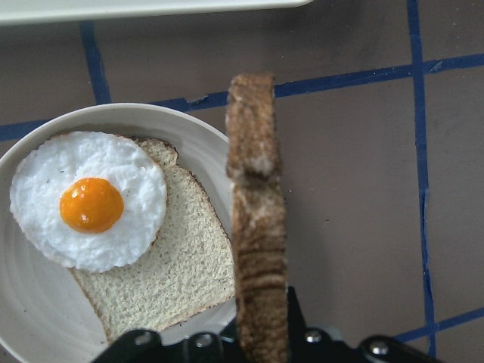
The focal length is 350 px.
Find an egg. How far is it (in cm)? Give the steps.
Pixel: (91, 201)
Edges: (11, 188), (164, 212)
Apparent size = sqrt((164 - 11)^2 + (212 - 188)^2) = 155 px
Actual size ≈ 9.2 cm
Distance = focal length * actual size / apparent size = 350 * 9.2 / 155 = 20.8 cm
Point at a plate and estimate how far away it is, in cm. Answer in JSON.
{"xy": [31, 317], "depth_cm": 23.4}
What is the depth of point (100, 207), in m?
0.212
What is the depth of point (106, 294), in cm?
23.8
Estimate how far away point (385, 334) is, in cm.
31.8
